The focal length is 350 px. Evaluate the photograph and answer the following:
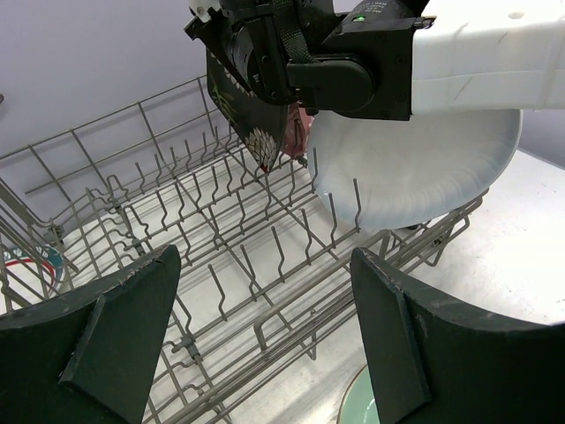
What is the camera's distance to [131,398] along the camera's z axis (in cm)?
10.2

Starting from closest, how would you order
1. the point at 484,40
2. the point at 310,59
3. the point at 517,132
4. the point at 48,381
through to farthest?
the point at 48,381 → the point at 484,40 → the point at 310,59 → the point at 517,132

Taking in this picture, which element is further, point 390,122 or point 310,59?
point 390,122

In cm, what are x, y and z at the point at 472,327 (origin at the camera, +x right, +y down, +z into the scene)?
(3.6, 2.0, 6.2)

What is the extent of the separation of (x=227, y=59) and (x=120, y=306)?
0.960 feet

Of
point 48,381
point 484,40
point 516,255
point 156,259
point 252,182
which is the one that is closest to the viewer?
point 48,381

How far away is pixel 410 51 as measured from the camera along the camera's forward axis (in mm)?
192

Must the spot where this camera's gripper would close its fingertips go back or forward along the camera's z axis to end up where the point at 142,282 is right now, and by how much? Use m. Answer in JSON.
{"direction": "back", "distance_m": 0.040}

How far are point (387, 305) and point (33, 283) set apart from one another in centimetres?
58.7

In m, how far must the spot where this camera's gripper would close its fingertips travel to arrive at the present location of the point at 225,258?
0.378

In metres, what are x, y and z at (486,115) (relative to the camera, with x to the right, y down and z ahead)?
(0.186, -0.088, 0.302)

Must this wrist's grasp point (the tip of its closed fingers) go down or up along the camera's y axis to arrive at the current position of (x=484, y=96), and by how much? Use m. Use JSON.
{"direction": "up", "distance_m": 0.084}

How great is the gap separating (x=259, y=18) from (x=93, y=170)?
460mm

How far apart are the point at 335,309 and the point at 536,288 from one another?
314 millimetres

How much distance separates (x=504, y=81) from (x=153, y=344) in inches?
8.39

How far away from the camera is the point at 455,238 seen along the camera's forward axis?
0.510m

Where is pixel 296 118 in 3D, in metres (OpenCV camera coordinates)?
(0.030, -0.141, 0.507)

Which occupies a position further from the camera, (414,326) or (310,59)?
(310,59)

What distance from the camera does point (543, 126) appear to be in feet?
2.013

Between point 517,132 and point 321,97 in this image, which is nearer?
point 321,97

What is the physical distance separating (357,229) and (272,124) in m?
0.187

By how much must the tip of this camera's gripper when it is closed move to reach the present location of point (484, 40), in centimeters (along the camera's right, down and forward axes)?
(11.2, -10.6, 2.6)

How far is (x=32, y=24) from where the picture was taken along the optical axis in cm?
42.6

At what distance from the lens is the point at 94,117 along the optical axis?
0.532 m

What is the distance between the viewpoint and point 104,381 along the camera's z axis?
87 millimetres

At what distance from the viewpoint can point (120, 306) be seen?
9.6cm

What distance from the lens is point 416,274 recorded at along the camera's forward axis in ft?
1.570
